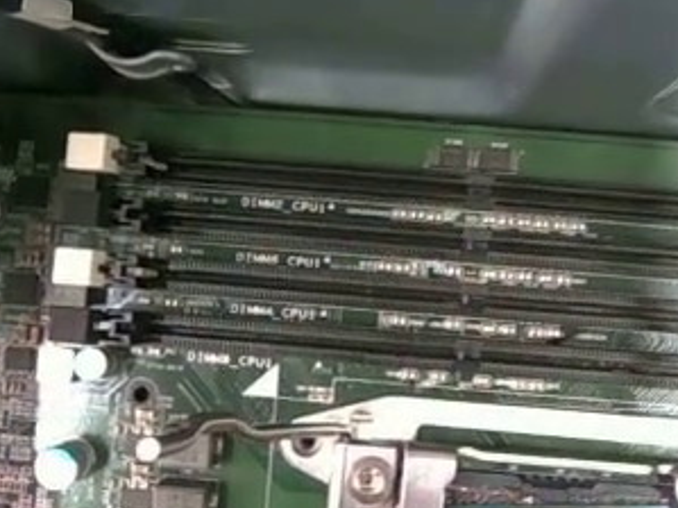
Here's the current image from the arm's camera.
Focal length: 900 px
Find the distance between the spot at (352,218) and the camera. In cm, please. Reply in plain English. It's about 17.0 centimeters away.
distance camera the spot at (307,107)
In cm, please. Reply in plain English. I'd say 17.5 centimeters.
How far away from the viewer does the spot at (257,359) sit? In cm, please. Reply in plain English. Maybe 17.1 centimeters.
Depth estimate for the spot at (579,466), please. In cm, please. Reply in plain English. It's about 16.3 centimeters away.
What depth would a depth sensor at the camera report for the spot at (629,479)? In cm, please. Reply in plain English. The spot at (629,479) sits about 16.1 centimeters away.
